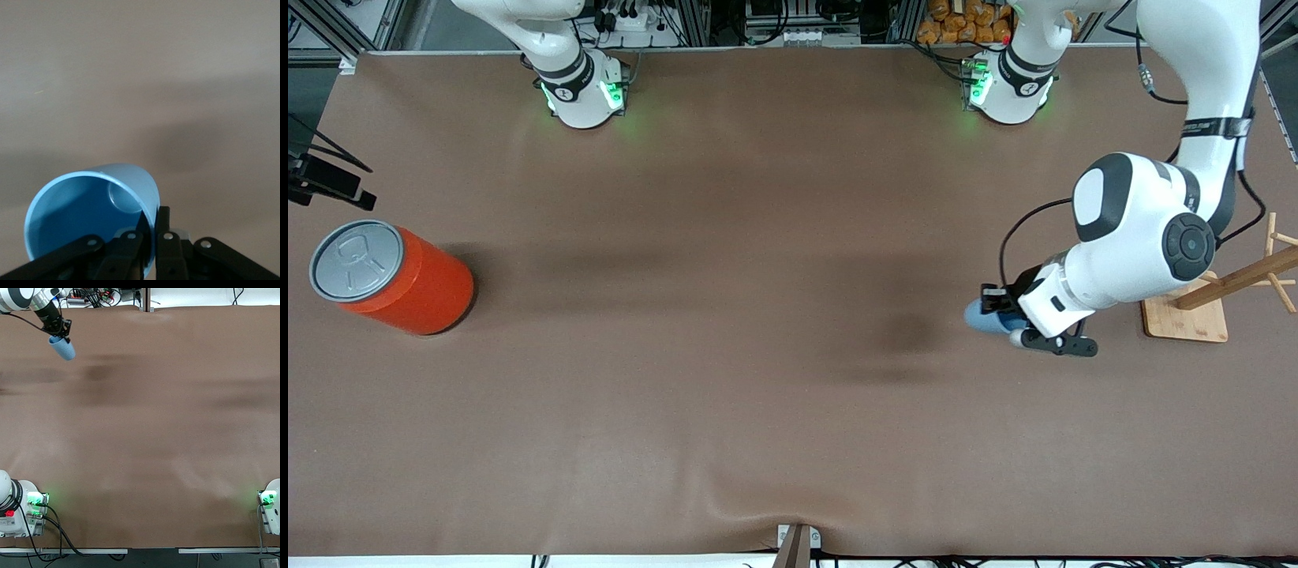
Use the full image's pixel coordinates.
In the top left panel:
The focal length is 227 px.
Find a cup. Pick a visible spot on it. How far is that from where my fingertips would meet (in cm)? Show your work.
Where the fingertips would meet: pixel (155, 227), depth ≈ 16.4 cm
Cup: pixel (92, 204), depth ≈ 19.0 cm
Ahead = object depth − fingertip depth = 19.0 − 16.4 = 2.6 cm
Right of the fingertips ≈ -5.5 cm
Down from the fingertips ≈ -1.0 cm
Total distance = √(ahead² + right² + down²) = √(2.6² + (-5.5)² + (-1.0)²) = 6.2 cm
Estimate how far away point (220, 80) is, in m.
0.36
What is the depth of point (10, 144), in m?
0.31
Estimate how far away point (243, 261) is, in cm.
10.0
